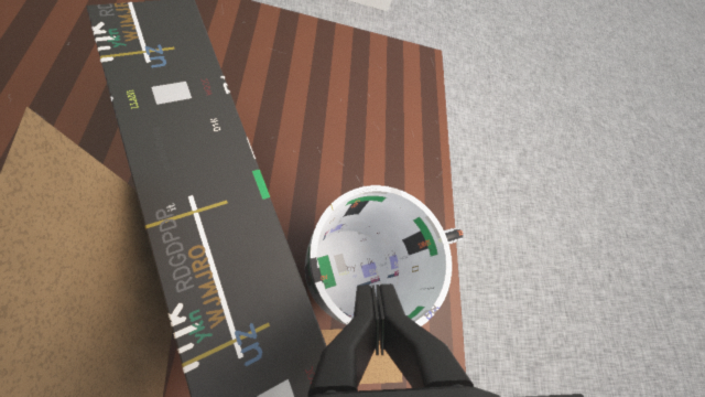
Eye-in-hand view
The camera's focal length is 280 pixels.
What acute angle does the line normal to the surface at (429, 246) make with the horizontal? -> About 0 deg
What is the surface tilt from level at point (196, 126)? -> About 0 deg
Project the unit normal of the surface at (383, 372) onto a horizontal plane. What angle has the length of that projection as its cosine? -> About 80 deg
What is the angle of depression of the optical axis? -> About 66 deg
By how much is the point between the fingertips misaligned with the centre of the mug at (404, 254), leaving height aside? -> About 33 millimetres
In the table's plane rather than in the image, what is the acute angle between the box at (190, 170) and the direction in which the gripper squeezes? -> About 68 deg
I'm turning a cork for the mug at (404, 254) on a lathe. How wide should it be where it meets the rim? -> About 85 millimetres
